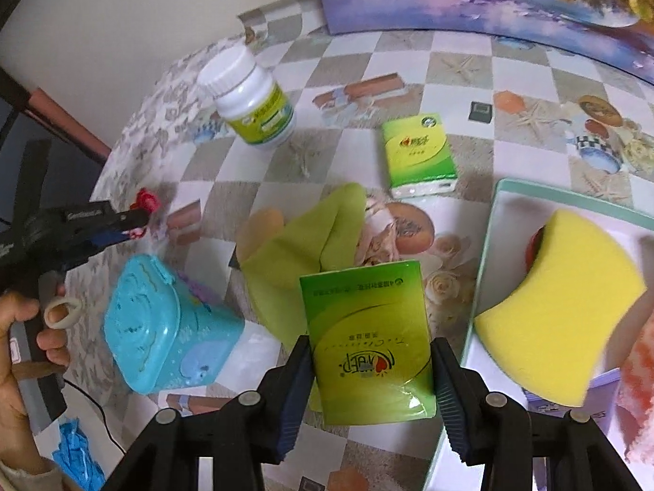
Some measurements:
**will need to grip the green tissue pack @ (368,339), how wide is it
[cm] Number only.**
4.4

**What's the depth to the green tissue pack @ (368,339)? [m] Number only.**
0.105

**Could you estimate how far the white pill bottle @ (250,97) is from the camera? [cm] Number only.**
19.8

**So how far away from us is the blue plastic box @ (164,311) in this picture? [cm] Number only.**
14.2

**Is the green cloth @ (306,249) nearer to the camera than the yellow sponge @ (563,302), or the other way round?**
yellow sponge

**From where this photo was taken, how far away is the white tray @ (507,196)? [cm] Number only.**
18.1

